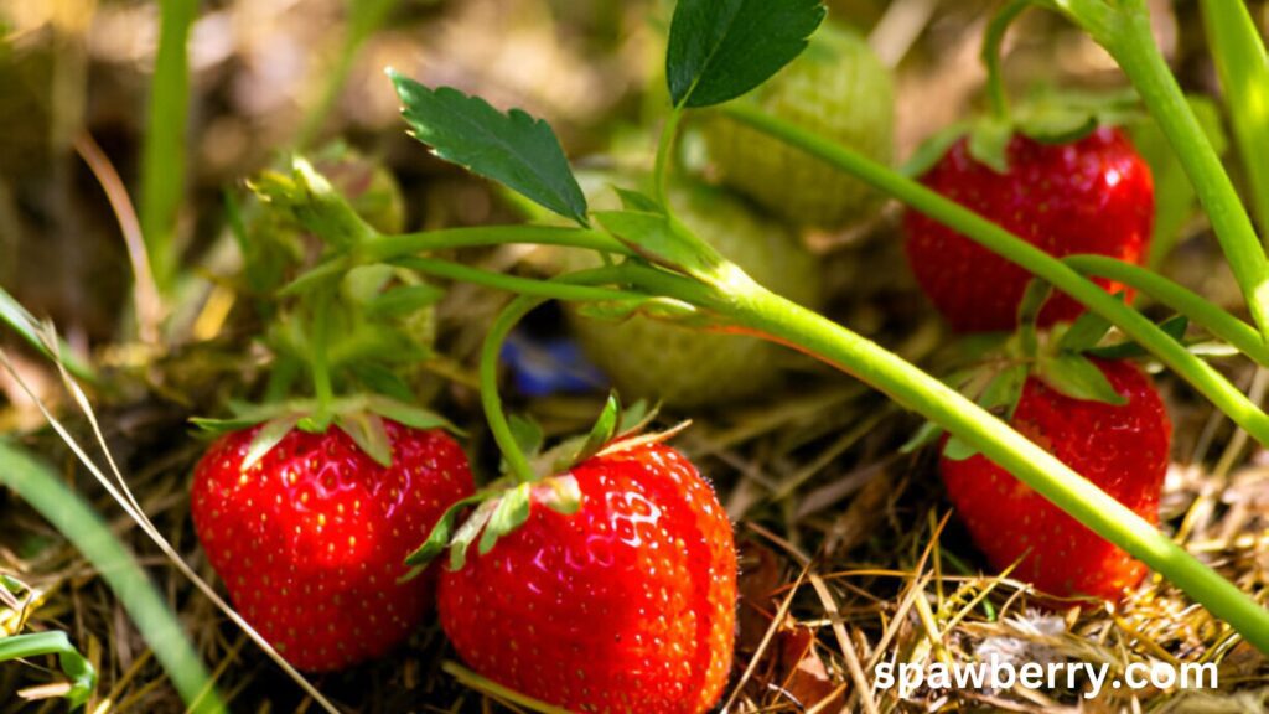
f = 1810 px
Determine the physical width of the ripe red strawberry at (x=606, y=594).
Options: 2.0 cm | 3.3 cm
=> 3.3 cm
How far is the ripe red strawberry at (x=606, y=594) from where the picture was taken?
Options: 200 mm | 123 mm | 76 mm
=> 200 mm
